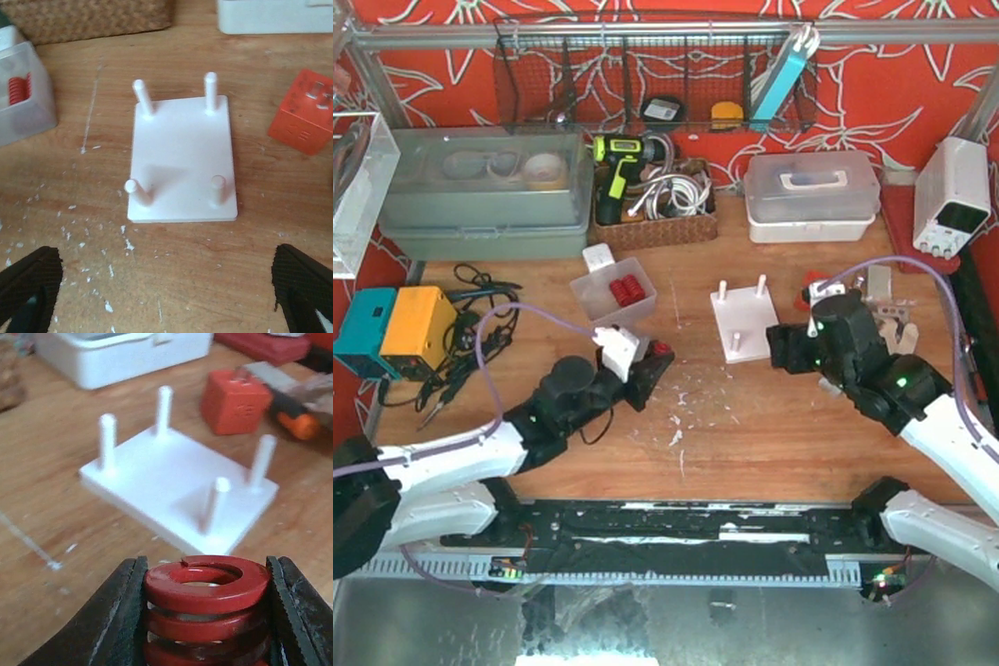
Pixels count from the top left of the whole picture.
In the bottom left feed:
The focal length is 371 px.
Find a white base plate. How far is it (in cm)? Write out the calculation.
Location: (170, 475)
Edge pixels: (99, 433), (264, 511)
Size in pixels = √((264 − 99)² + (511 − 433)²) = 183 px
Real size ≈ 16.6 cm
Distance from the camera = focal length × real size / size in pixels = 371 × 16.6 / 183 = 33.7 cm
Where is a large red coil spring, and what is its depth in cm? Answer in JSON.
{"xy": [206, 598], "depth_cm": 7.3}
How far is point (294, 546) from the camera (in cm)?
33.3
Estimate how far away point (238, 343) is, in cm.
67.5
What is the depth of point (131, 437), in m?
0.428
